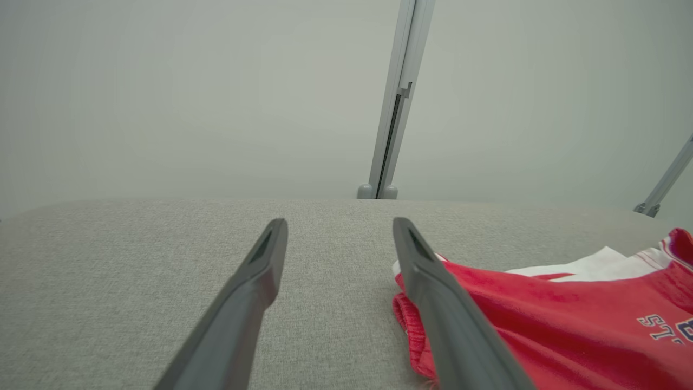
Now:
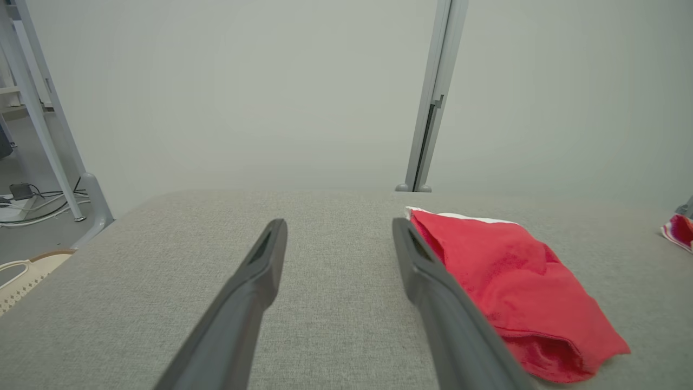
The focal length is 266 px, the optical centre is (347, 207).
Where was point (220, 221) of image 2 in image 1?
[89, 260]
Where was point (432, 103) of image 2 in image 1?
[398, 92]
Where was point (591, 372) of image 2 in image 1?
out of view
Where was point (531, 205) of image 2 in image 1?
[516, 217]
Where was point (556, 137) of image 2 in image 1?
[528, 134]
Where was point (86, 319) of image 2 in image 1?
out of view
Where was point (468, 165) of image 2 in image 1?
[436, 164]
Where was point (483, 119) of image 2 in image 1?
[454, 112]
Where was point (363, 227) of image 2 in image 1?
[308, 263]
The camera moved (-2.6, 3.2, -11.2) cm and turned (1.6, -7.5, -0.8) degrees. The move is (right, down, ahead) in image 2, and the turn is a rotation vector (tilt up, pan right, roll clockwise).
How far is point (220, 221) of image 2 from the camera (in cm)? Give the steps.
Same point in image 1: (89, 260)
Lens distortion: too large to triangulate
Depth: about 37.2 cm
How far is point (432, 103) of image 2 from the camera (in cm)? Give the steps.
Same point in image 1: (398, 92)
Lens distortion: small
Corrected for the turn = (398, 92) rotated by (-1.6, 7.5, 0.8) degrees = (436, 98)
Parallax in y = 98 - 103 = -5 px, too small to triangulate
Depth: about 73.6 cm
